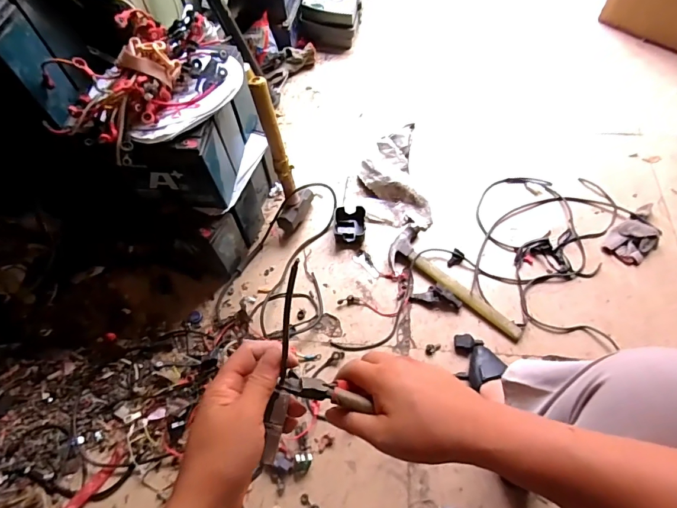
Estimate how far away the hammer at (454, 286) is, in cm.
87.8
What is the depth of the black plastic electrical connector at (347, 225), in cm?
95.7
